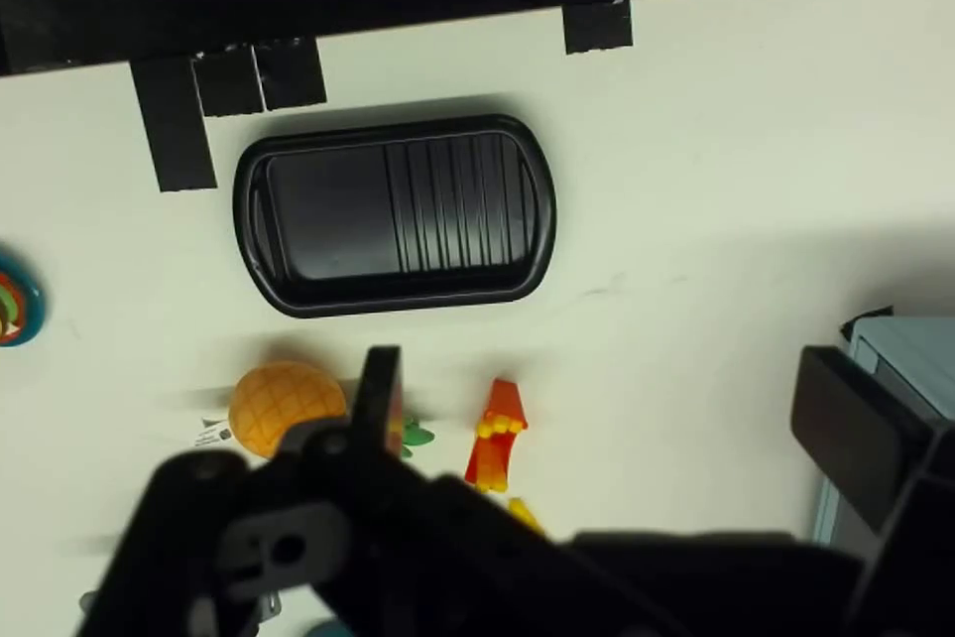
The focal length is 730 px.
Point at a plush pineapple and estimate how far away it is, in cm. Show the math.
Pixel: (288, 392)
Edges: (232, 430), (327, 374)
Size in the image = sqrt((327 - 232)**2 + (430 - 374)**2) = 110 px
Actual size ~ 9.0 cm
Distance from the camera = focal length * actual size / size in the image = 730 * 9.0 / 110 = 59.7 cm
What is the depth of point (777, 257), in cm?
59.7
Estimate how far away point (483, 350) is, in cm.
64.5
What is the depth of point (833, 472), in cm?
14.4
